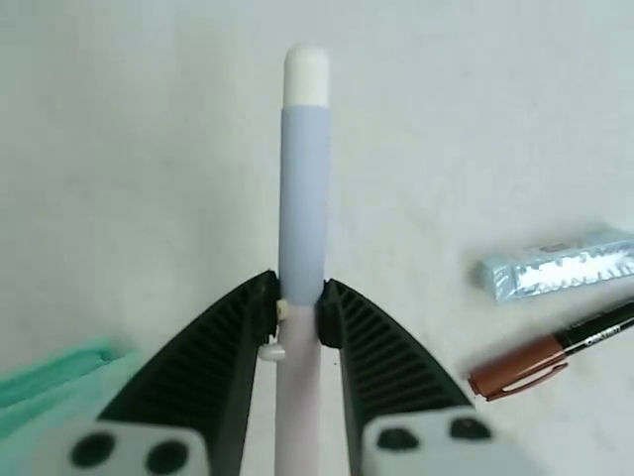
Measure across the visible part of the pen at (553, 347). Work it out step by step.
Actual span ~ 1.7 cm
Opposite edges: (547, 334), (564, 368)
Span in the image = sqrt((564 - 547)**2 + (368 - 334)**2) = 38 px
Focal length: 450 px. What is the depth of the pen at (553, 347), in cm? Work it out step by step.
Distance = focal length * actual span / span in the image = 450 * 1.7 / 38 = 20.1 cm
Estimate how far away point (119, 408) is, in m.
0.085
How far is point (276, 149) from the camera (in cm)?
20.3
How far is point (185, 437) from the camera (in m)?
0.079
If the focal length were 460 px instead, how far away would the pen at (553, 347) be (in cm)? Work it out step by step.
Distance = focal length * actual span / span in the image = 460 * 1.7 / 38 = 20.6 cm
